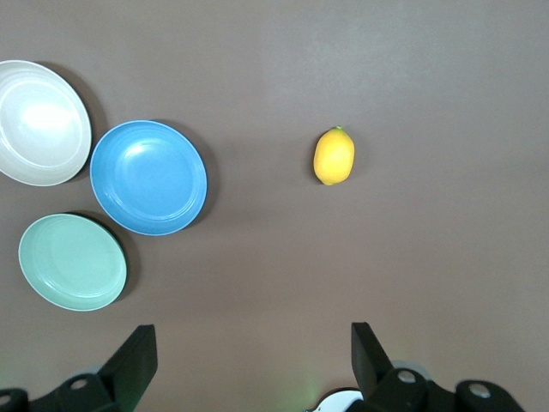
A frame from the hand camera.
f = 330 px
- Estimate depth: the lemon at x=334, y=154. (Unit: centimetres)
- 49.5cm
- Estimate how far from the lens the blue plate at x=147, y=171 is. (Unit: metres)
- 0.570m
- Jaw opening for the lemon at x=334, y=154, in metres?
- 0.059m
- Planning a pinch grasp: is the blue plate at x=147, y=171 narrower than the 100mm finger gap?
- no
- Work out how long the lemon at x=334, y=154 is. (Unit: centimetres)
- 8.5cm
